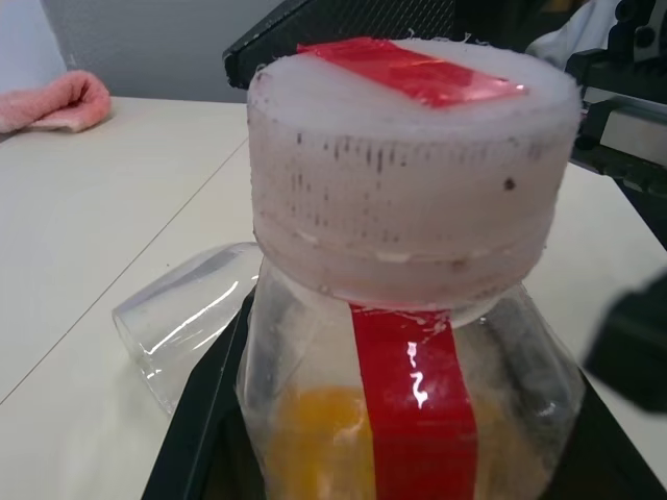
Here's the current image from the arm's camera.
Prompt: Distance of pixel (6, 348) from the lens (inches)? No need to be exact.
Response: about 9 inches

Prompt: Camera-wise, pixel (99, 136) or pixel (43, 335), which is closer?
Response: pixel (43, 335)

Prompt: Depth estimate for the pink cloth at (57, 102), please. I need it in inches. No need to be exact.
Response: about 21 inches

